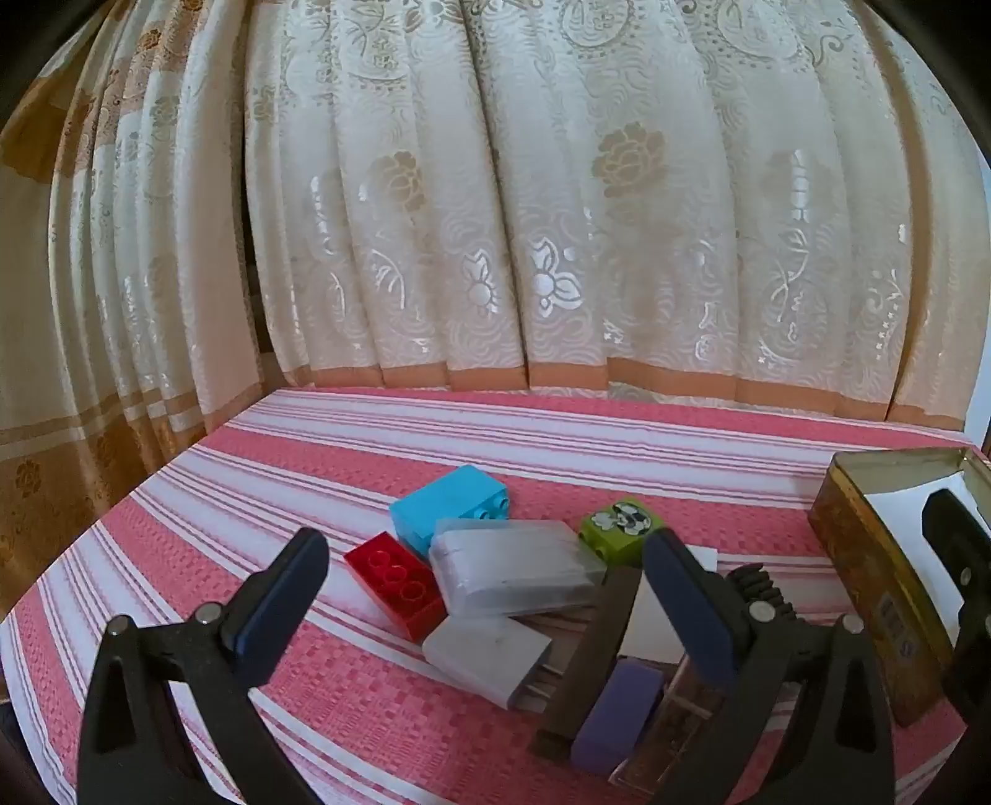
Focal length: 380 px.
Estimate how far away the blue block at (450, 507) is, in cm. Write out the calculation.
Real span: about 7.1 cm
Endpoints: (396, 534), (501, 483)
Span in pixels = sqrt((501 - 396)^2 + (534 - 483)^2) = 117 px
Depth = focal length * real span / span in pixels = 380 * 7.1 / 117 = 23.1 cm
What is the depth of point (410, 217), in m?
0.375
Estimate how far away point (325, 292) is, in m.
0.436
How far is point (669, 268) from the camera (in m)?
0.328
